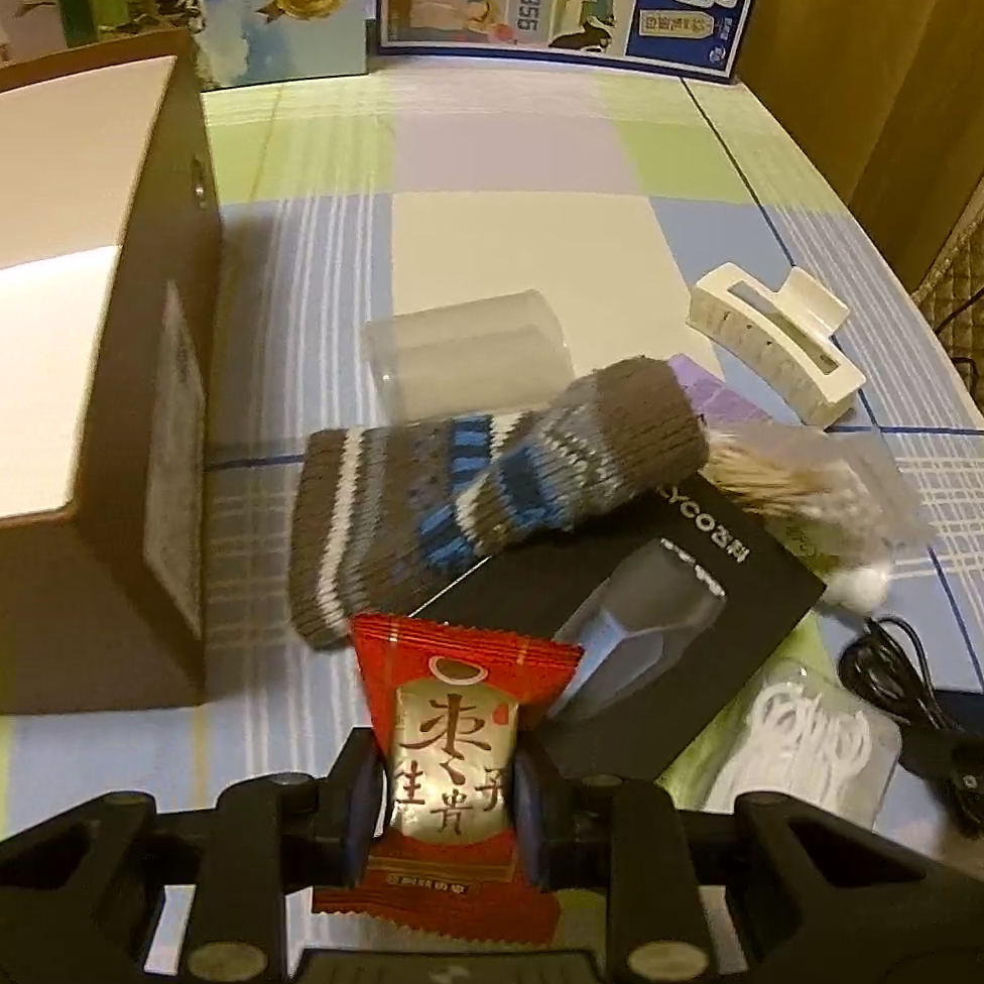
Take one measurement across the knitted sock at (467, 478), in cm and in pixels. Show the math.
Physical size ≈ 13.7 cm
Edge pixels: (290, 553), (681, 389)
Size in pixels = √((681 - 290)² + (553 - 389)²) = 424 px
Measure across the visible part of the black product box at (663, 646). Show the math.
Physical size ≈ 7.0 cm
Edge pixels: (557, 532), (721, 709)
Size in pixels = √((721 - 557)² + (709 - 532)²) = 241 px
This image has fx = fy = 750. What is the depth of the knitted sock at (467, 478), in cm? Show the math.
Distance = focal length · physical size / size in pixels = 750 · 13.7 / 424 = 24.2 cm
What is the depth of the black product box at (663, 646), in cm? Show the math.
Distance = focal length · physical size / size in pixels = 750 · 7.0 / 241 = 21.8 cm
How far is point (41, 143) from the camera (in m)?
0.268
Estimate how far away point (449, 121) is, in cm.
41.0
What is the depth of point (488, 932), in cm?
13.1
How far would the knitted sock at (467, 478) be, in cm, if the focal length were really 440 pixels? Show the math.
Distance = focal length · physical size / size in pixels = 440 · 13.7 / 424 = 14.2 cm
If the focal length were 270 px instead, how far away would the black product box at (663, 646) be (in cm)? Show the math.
Distance = focal length · physical size / size in pixels = 270 · 7.0 / 241 = 7.8 cm
